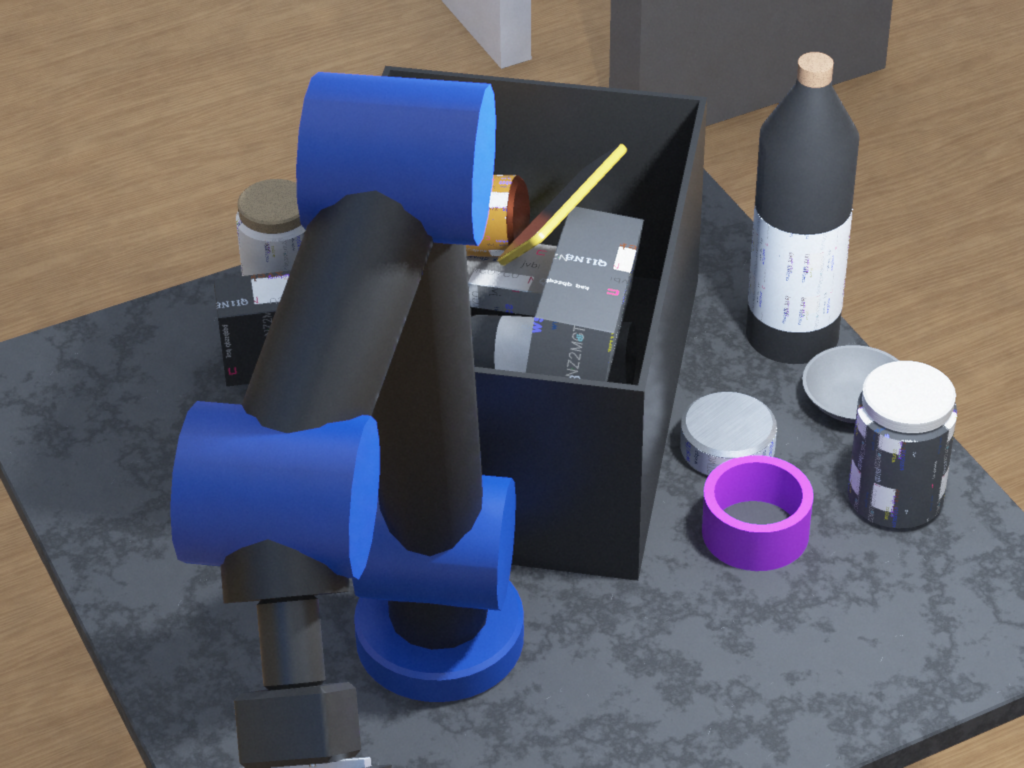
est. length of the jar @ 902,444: 0.5 feet
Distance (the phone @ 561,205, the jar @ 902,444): 1.2 feet
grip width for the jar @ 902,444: 0.3 feet
